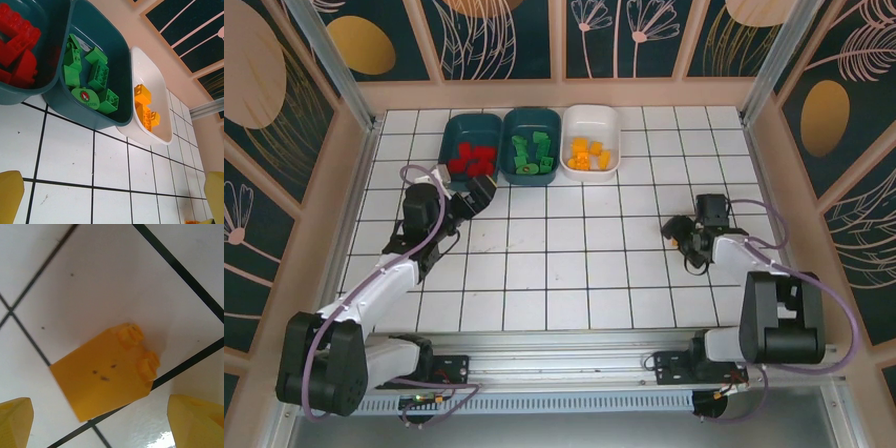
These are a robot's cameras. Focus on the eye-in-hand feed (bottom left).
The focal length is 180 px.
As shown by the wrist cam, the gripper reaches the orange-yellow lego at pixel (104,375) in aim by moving up.
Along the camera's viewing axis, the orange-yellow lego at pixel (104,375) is 8 centimeters out.
